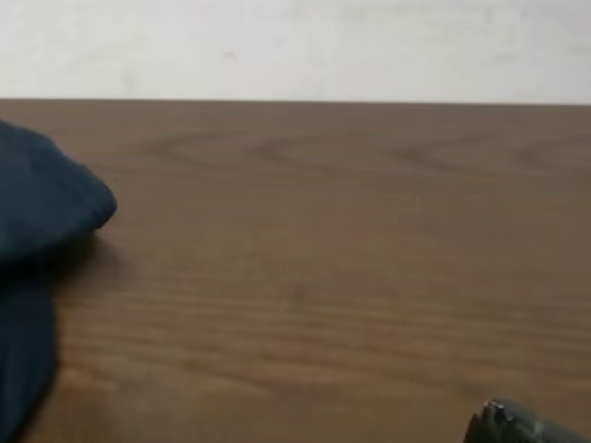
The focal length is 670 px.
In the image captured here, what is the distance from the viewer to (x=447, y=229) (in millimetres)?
463

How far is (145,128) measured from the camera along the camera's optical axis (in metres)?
0.547

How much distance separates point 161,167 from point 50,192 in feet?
0.647

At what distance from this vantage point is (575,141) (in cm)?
59.8

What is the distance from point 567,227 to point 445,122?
0.527 ft

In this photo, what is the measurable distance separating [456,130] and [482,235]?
0.518 ft

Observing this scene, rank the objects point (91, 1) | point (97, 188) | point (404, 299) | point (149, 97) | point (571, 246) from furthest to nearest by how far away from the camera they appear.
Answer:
point (149, 97)
point (91, 1)
point (571, 246)
point (404, 299)
point (97, 188)

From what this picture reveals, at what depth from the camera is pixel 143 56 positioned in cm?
57.7

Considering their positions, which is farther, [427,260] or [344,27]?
[344,27]

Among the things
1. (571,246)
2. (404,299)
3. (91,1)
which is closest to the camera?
(404,299)

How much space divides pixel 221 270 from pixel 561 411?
0.601ft

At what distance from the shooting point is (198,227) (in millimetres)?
434

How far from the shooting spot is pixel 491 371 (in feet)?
1.170

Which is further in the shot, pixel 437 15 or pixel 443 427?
pixel 437 15

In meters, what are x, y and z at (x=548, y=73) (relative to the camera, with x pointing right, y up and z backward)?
(0.217, 0.132, -0.642)

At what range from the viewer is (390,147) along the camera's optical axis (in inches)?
21.98

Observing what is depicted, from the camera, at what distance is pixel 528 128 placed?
61.1cm

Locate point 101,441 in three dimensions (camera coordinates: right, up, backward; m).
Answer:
(-0.085, -0.097, -0.285)

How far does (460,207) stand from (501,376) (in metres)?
0.160

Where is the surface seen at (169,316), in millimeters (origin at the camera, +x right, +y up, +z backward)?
(-69, -51, -360)

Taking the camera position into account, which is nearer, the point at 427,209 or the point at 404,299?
the point at 404,299

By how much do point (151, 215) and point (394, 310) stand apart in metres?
0.166

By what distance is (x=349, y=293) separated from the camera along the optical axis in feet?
1.294
